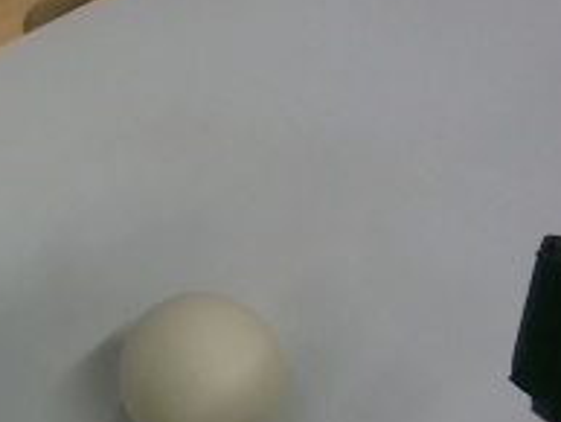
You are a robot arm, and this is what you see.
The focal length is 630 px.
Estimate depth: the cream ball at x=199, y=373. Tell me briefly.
Depth: 13.9 centimetres.
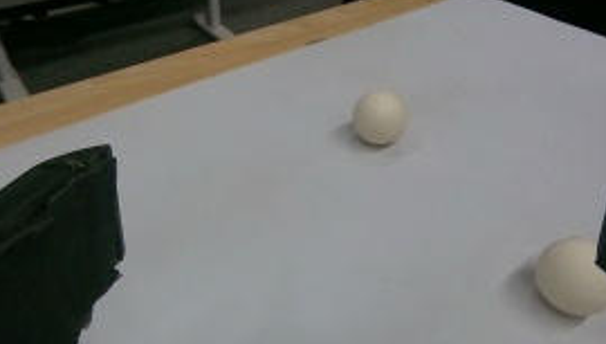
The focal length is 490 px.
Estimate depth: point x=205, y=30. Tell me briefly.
Depth: 196.3 centimetres.
